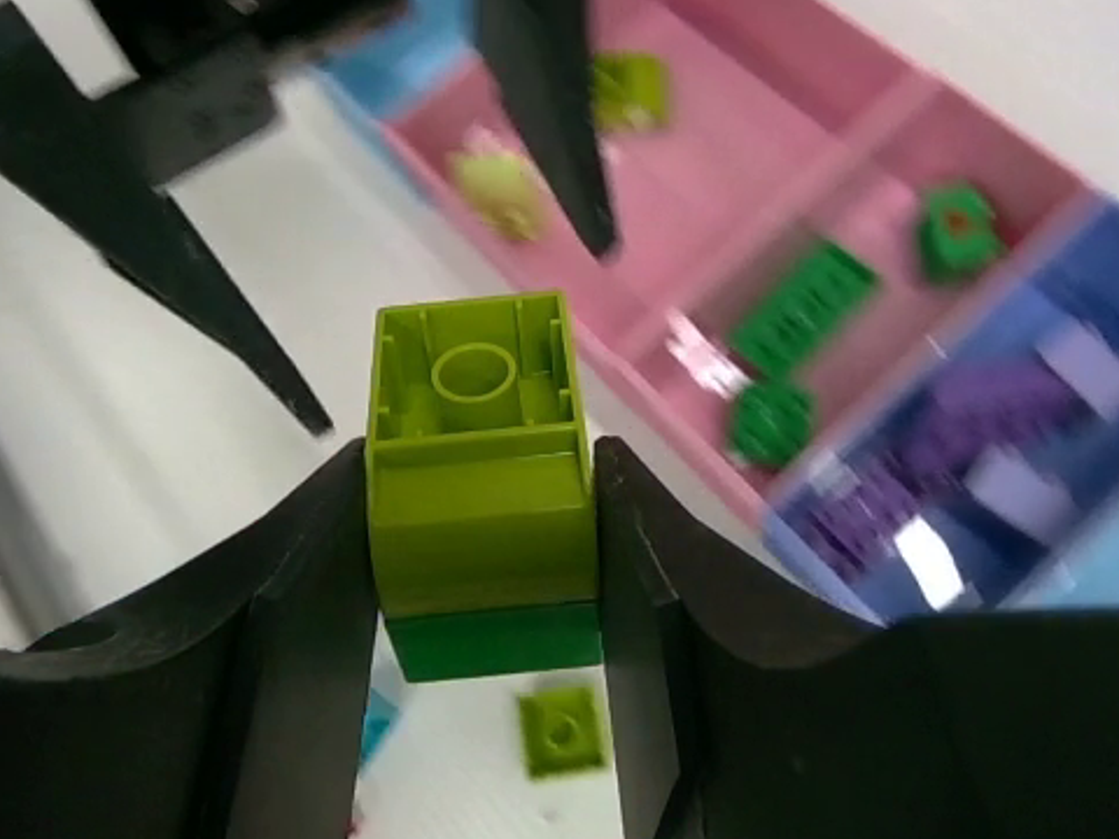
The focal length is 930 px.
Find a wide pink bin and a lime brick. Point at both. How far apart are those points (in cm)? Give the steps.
Wide pink bin: pixel (705, 19), depth ≈ 44.9 cm
Lime brick: pixel (476, 450), depth ≈ 13.3 cm
Difference in the image plane ≈ 19.7 cm
Depth difference = 44.9 − 13.3 = 31.6 cm
Distance = √(difference in the image plane² + depth difference²) = √(19.7² + 31.6²) = 37.2 cm
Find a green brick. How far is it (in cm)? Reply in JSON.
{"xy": [495, 637], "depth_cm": 14.1}
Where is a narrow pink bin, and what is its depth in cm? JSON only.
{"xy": [870, 241], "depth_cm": 40.0}
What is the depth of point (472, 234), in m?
0.408
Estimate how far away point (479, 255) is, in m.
0.445
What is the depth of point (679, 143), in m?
0.437
